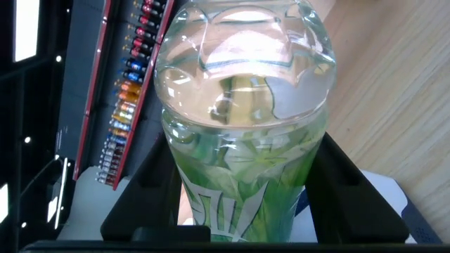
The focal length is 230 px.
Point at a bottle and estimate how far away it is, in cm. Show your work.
Pixel: (131, 63)
Edges: (122, 59), (145, 70)
Apparent span = √((145 − 122)² + (70 − 59)²) = 25 px
Physical span ≈ 18.8 cm
Distance = focal length × physical span / apparent span = 230 × 18.8 / 25 = 173.0 cm
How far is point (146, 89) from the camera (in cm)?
180.6
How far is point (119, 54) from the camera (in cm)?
170.5
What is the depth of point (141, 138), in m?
2.080
